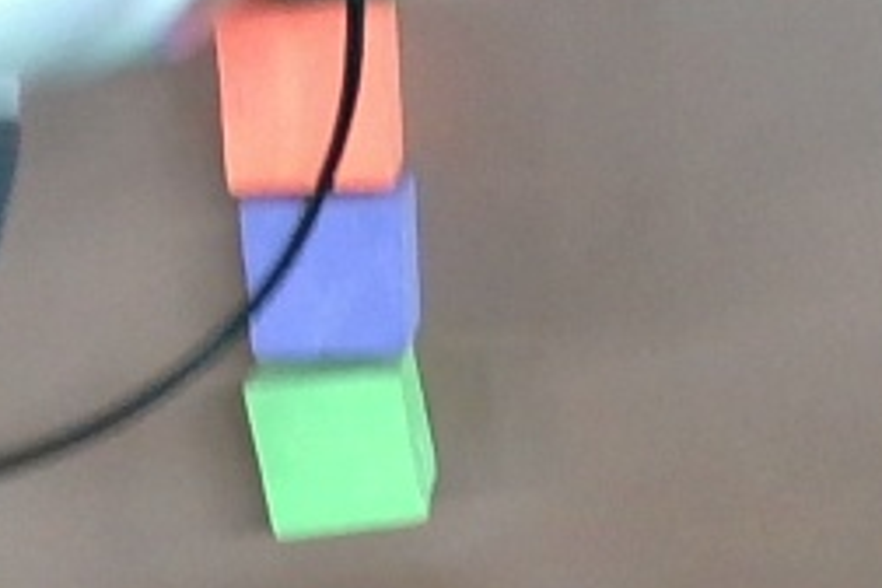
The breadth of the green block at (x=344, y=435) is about 6 cm.
